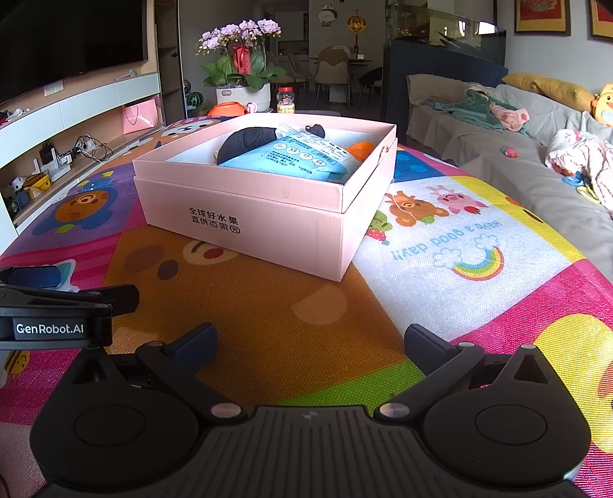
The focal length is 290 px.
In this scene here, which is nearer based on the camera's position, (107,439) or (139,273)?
(107,439)

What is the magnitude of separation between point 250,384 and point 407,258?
138 millimetres

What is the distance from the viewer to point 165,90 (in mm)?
2058

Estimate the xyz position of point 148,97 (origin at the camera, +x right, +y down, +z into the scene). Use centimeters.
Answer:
(-136.2, -136.5, 183.3)

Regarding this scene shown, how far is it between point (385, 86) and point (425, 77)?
41.1 centimetres

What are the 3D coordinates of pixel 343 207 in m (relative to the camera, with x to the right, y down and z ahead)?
(0.018, -0.028, 0.153)

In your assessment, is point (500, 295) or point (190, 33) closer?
point (500, 295)

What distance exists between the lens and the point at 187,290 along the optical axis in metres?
0.177

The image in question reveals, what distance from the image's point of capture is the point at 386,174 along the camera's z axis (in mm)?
261

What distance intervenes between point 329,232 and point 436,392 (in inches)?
4.53

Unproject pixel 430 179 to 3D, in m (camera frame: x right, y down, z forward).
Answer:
(0.144, -0.096, 0.312)

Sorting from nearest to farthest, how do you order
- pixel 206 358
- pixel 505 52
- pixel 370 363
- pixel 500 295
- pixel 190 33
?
pixel 206 358
pixel 370 363
pixel 500 295
pixel 505 52
pixel 190 33

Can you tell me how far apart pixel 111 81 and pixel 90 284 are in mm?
2282

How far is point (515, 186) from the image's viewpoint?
601 millimetres

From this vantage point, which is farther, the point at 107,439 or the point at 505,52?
the point at 505,52

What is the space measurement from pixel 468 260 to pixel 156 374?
8.30 inches

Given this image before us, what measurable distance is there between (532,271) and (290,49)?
5.836 metres

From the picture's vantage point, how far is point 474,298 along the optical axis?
0.546 ft

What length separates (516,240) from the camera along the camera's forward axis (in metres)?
0.209

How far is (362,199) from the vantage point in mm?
184

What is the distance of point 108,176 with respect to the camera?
32.7 cm

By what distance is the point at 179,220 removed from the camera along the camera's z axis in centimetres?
21.7

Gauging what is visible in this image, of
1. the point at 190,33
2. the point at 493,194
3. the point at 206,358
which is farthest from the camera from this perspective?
the point at 190,33
